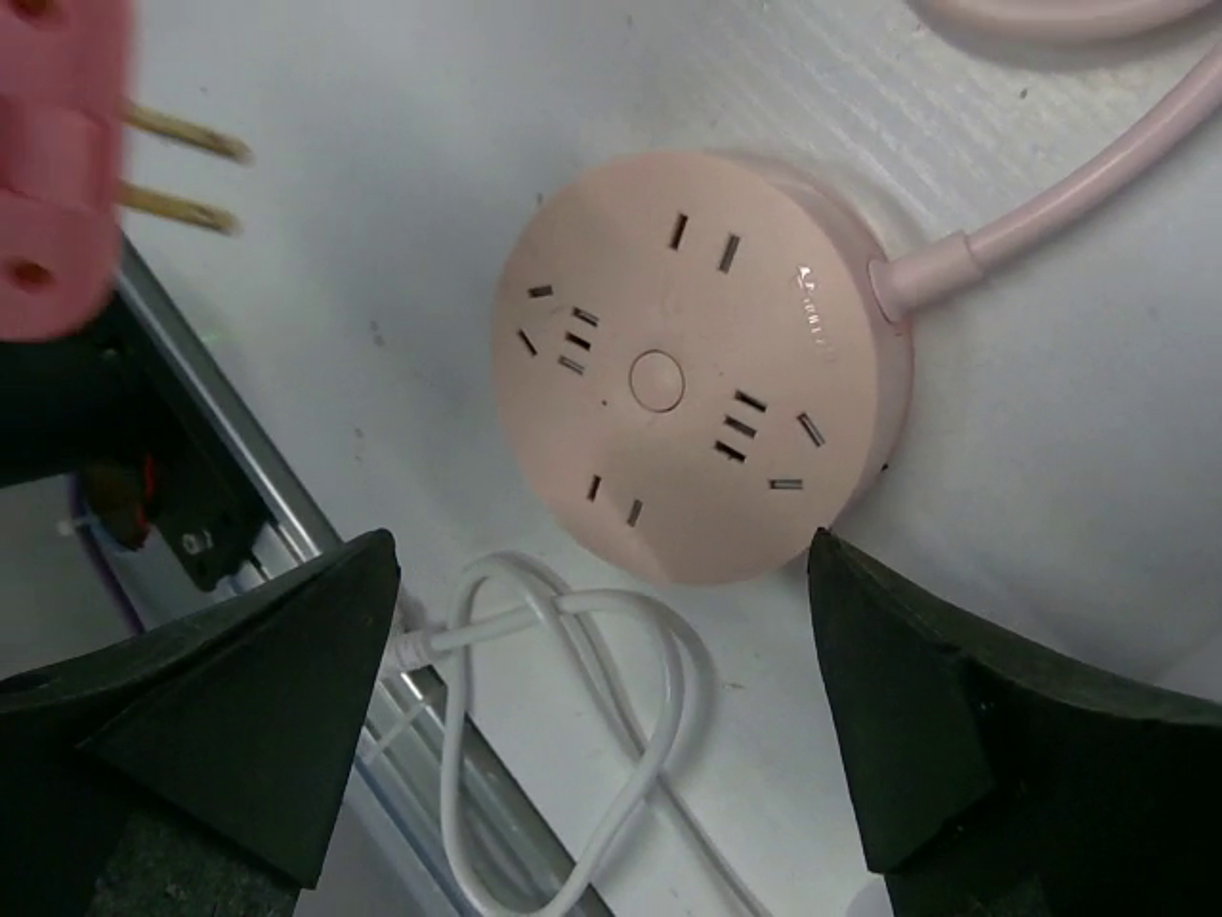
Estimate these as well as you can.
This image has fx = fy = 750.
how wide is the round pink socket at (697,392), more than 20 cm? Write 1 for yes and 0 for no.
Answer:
0
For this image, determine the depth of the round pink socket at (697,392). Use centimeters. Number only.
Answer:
16.7
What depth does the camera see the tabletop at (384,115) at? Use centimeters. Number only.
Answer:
23.2
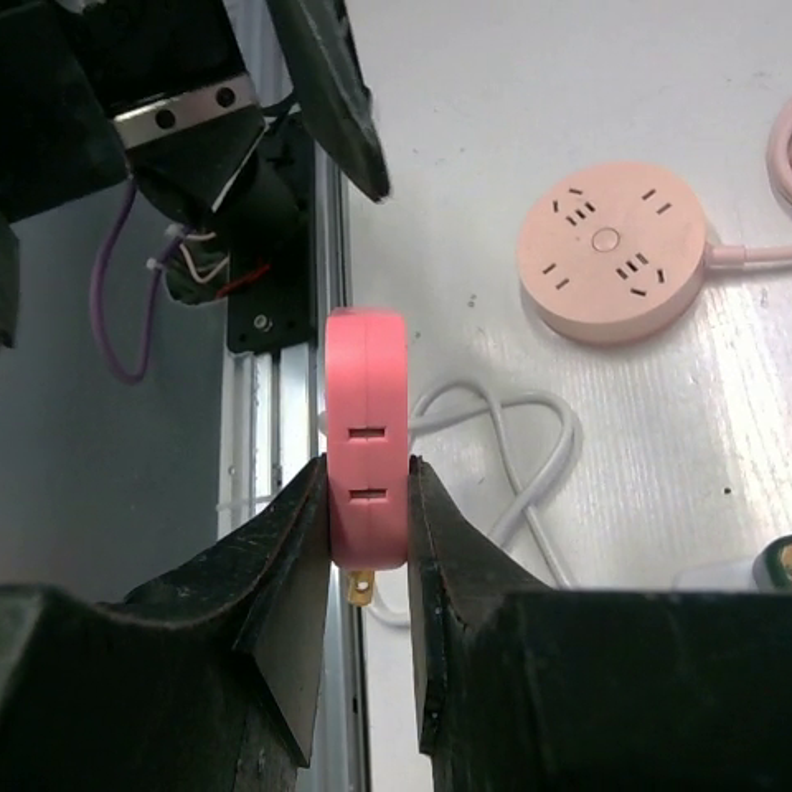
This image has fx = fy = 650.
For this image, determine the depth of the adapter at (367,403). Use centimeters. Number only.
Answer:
12.9
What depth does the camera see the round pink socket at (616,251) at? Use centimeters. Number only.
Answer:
34.8
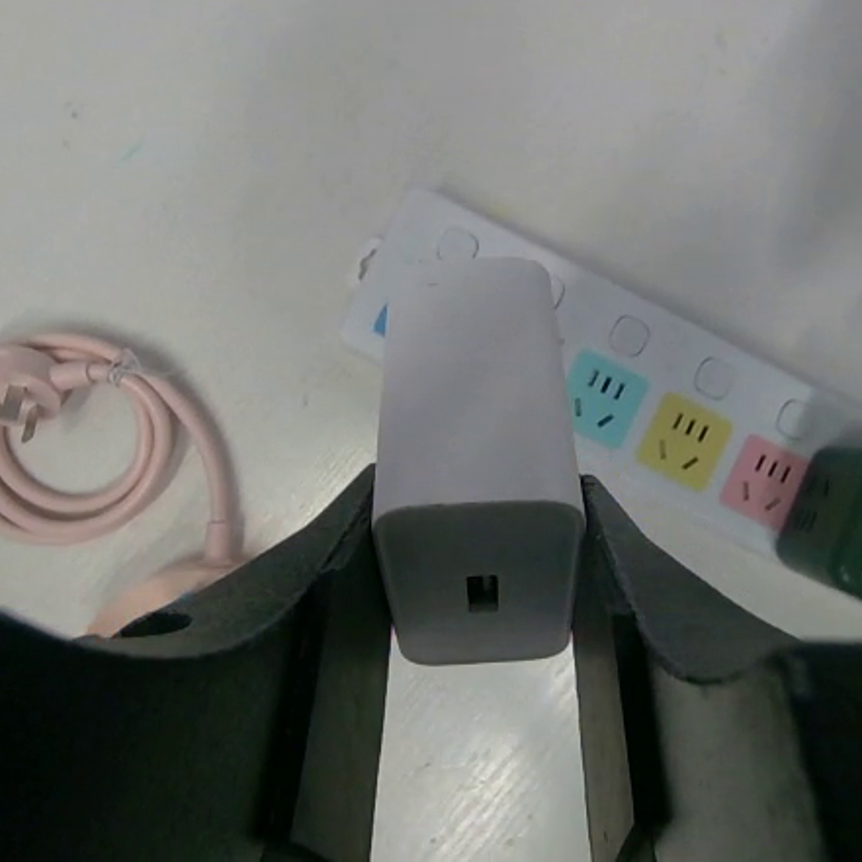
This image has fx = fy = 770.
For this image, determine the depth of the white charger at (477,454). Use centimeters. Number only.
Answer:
11.5
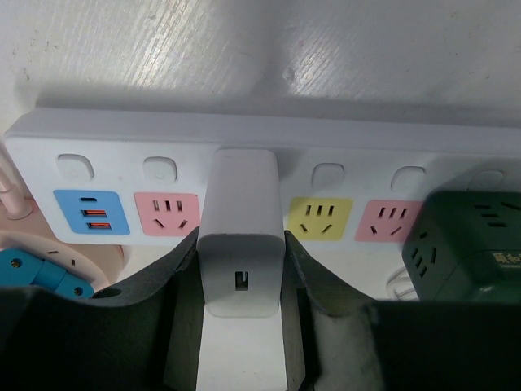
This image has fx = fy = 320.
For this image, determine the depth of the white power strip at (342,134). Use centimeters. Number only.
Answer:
15.5
